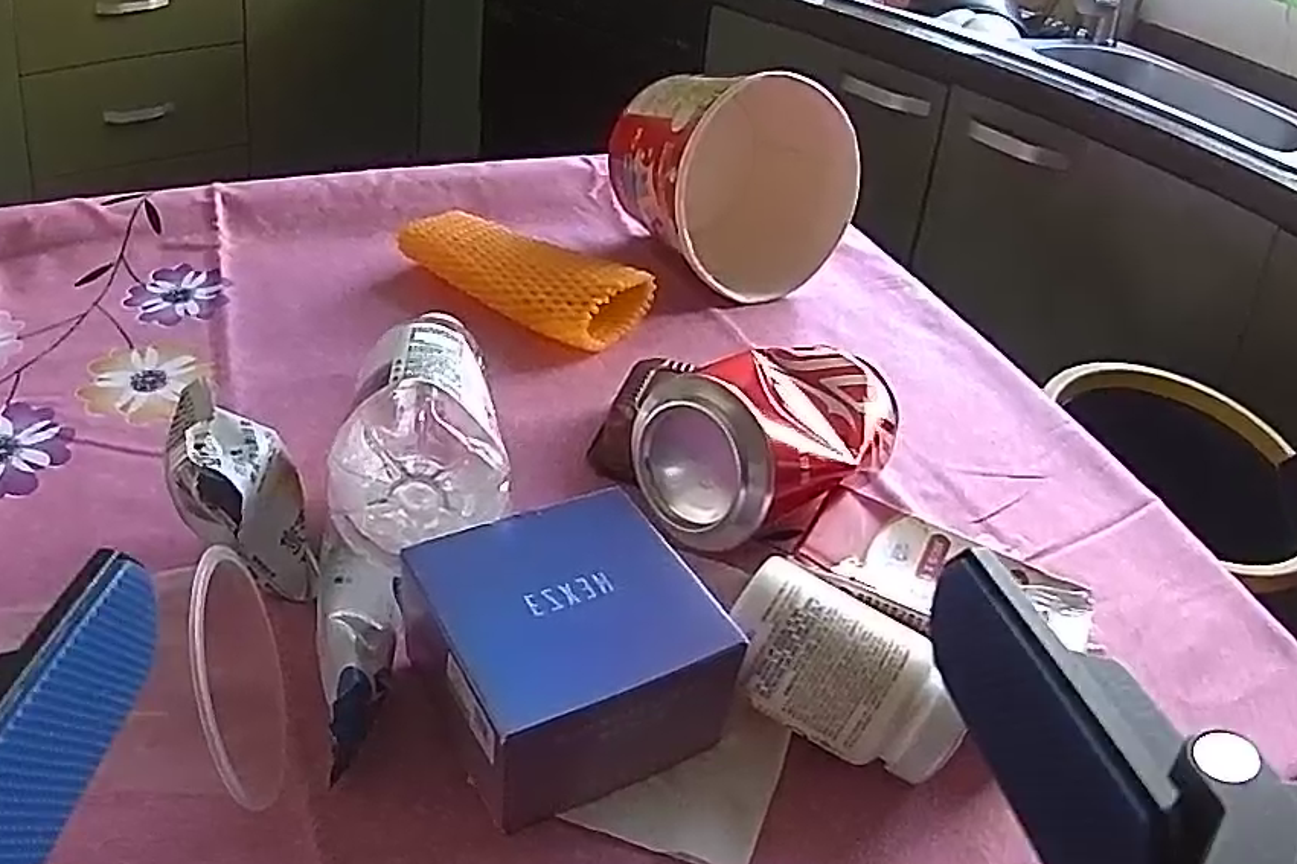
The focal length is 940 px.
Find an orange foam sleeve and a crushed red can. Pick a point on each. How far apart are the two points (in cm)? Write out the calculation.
Orange foam sleeve: pixel (579, 302), depth ≈ 47.6 cm
Crushed red can: pixel (741, 447), depth ≈ 31.3 cm
Gap in the image plane ≈ 6.9 cm
Depth gap = 47.6 − 31.3 = 16.3 cm
Distance = √(gap in the image plane² + depth gap²) = √(6.9² + 16.3²) = 17.7 cm
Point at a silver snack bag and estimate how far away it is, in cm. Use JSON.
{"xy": [232, 474], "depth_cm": 28.7}
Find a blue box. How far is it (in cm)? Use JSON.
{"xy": [579, 660], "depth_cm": 24.0}
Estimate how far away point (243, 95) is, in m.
1.82
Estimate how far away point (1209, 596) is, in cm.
33.0
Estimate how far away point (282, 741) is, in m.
0.27
